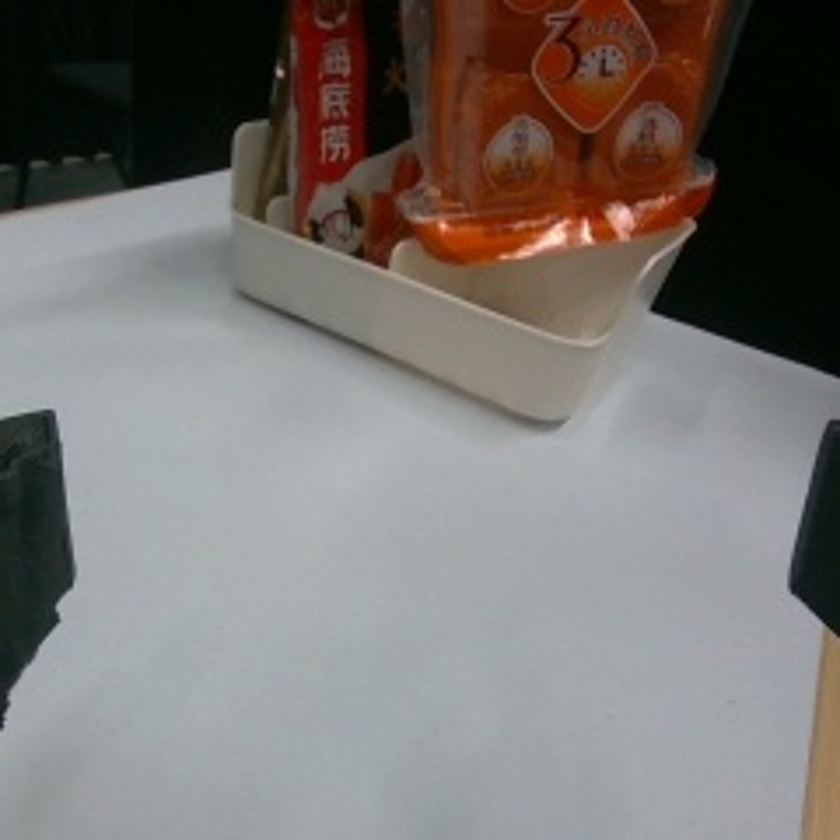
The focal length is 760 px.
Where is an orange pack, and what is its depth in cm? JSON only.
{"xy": [565, 85], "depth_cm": 33.0}
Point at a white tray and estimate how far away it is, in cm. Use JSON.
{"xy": [512, 327], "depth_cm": 35.6}
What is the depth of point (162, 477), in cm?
29.9
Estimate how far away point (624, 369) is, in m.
0.457
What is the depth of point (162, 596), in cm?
25.0
